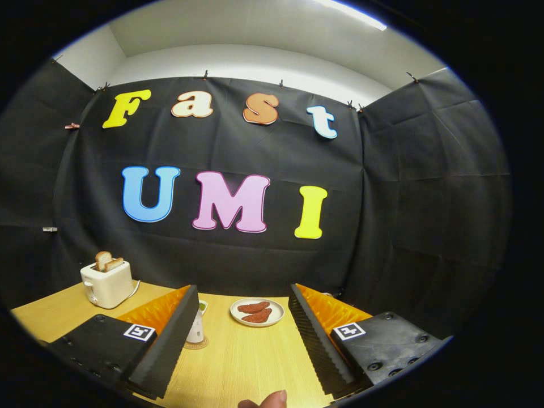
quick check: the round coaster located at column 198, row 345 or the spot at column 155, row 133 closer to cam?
round coaster located at column 198, row 345

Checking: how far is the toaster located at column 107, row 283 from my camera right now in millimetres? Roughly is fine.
366

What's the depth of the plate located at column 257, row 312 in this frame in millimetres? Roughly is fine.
558

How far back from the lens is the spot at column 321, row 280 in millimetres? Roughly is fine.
891

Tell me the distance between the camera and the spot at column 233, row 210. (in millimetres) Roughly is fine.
821

